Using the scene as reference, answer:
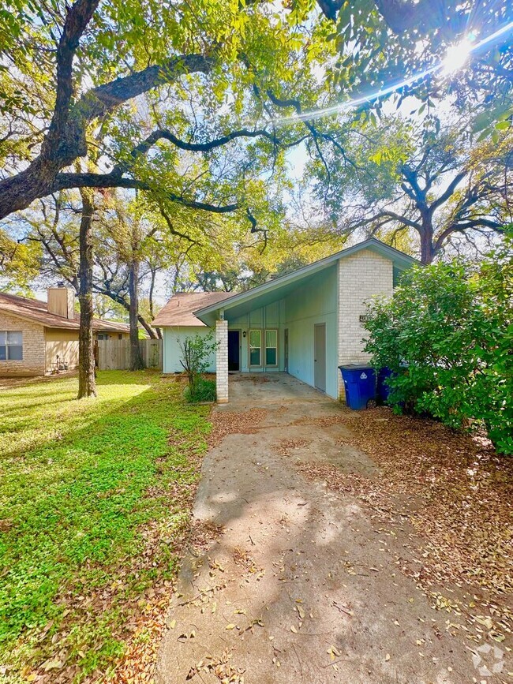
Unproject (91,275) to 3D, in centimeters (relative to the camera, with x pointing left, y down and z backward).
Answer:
(550, -221, -895)

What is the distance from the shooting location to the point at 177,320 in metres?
13.2

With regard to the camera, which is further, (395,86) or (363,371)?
(363,371)

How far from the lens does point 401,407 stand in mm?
6453

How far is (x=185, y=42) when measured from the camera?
4.35m

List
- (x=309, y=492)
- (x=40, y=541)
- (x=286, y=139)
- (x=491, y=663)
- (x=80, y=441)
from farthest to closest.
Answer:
(x=286, y=139) > (x=80, y=441) > (x=309, y=492) > (x=40, y=541) > (x=491, y=663)

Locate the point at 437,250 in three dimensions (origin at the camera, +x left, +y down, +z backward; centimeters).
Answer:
(-877, -443, -1302)

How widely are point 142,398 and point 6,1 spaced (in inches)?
319

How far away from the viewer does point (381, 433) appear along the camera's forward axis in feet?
17.9

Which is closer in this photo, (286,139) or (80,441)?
(80,441)

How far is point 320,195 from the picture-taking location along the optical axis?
9516mm

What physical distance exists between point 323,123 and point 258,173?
2.39 meters

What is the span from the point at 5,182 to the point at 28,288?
19.9 metres

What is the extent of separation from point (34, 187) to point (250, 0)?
437cm

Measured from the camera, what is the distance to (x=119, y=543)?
2682 millimetres

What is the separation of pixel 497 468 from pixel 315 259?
1324 centimetres

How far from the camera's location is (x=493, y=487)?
11.5ft

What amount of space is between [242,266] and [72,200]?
11616 millimetres

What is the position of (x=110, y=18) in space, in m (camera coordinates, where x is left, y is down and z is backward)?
(2.07, -4.58, -3.80)

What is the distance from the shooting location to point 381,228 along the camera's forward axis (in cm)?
1463

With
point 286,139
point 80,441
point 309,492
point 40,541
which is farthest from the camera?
point 286,139

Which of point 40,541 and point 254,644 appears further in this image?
point 40,541

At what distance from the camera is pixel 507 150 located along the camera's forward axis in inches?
311
